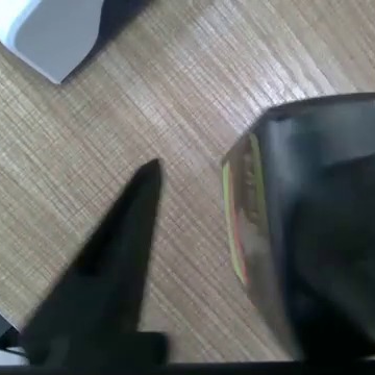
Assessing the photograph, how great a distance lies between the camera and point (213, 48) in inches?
6.46

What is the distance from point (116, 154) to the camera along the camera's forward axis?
0.563 feet

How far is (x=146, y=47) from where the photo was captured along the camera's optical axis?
0.17m

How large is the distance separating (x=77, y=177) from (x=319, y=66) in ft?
0.43

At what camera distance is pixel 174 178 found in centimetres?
17.1

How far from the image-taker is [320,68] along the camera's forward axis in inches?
6.36

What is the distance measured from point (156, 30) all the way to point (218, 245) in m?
0.11

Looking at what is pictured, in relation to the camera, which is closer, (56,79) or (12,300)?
(56,79)

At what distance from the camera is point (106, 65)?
167 millimetres

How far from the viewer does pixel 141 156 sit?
0.561ft

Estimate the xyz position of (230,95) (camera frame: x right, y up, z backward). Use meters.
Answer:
(0.022, 0.046, -0.166)

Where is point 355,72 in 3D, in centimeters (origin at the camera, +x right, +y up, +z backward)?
(8.5, 5.8, -16.0)

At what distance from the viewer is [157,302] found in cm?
17.8

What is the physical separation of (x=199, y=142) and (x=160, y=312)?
0.295 ft

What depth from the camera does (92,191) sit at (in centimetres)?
17.4

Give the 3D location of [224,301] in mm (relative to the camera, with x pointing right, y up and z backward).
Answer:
(20, -59, -176)

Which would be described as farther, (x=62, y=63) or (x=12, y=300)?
(x=12, y=300)

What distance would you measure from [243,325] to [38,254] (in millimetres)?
109
